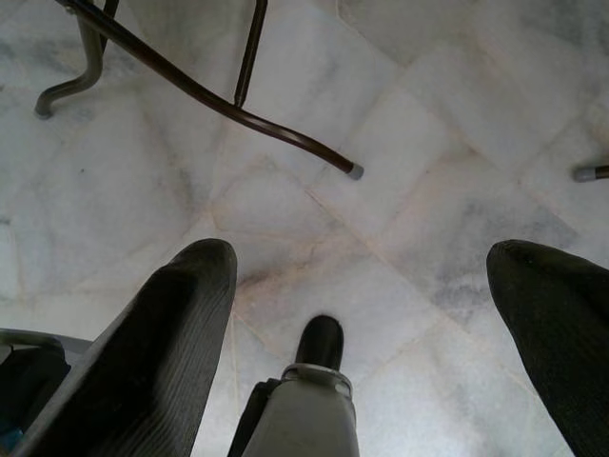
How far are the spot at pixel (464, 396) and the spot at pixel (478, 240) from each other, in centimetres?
~25.6 cm.
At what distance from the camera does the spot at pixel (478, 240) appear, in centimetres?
~65.1 cm.
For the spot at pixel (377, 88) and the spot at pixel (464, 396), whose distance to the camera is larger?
The spot at pixel (377, 88).
